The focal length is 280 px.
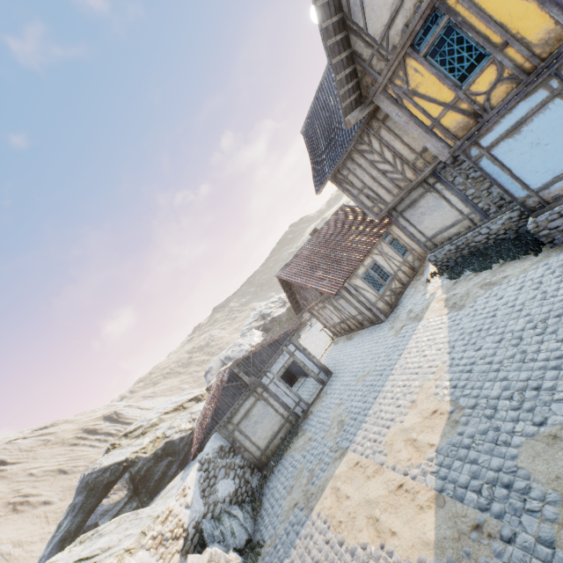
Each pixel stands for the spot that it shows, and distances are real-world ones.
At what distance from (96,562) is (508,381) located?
1356cm

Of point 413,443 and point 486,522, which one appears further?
point 413,443

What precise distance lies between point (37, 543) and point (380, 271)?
137 ft

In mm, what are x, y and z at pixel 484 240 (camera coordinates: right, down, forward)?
(7997, -1613, 11102)

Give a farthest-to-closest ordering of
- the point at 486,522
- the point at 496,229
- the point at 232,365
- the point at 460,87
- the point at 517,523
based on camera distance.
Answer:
the point at 232,365 > the point at 496,229 > the point at 460,87 > the point at 486,522 > the point at 517,523

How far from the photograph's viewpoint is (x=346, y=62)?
827cm

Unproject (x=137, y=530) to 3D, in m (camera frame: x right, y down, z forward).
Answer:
(-5.40, 9.37, 10.58)

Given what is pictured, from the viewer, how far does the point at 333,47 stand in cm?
786

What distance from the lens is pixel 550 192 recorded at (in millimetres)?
7621

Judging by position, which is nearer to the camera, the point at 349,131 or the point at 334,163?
the point at 349,131

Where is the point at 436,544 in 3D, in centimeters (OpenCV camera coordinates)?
(276, 466, 500)

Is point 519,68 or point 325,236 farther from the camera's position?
point 325,236

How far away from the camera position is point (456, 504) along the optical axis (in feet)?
17.1

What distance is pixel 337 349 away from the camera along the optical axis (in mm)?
17938

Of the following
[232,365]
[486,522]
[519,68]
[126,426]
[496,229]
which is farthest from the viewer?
[126,426]

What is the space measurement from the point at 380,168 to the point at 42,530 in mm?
46177

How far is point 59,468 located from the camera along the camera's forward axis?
128 feet

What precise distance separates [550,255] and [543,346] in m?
3.55

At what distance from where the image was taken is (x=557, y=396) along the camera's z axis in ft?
17.0

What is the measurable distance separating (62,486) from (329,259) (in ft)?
149

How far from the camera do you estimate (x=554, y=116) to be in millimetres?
6594

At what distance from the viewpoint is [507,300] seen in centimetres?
821

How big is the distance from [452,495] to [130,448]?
2433 centimetres
